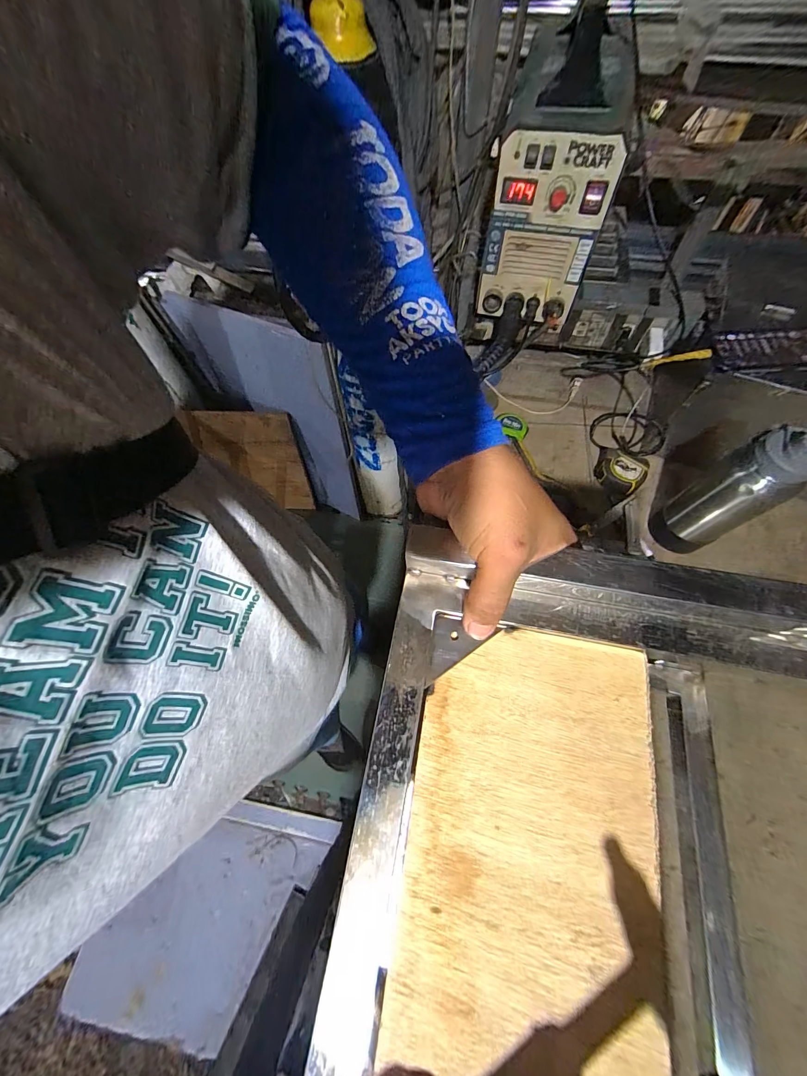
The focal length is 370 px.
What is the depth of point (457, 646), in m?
0.239
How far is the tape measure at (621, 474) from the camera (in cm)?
70.4
